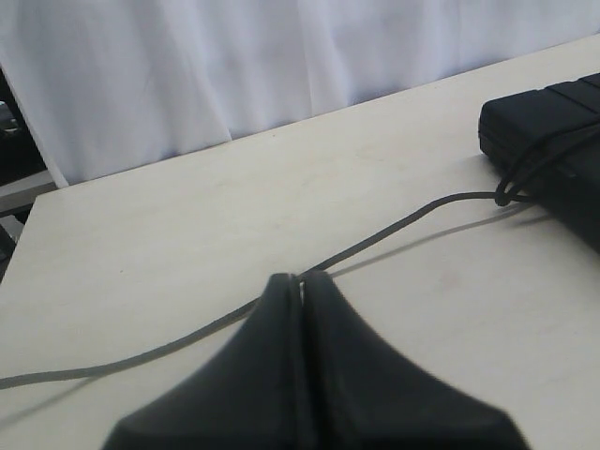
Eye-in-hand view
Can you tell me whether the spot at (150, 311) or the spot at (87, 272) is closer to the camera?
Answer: spot at (150, 311)
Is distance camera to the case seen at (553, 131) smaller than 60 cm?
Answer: Yep.
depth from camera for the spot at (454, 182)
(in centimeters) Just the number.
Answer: 48.5
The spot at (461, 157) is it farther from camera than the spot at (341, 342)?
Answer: Yep.
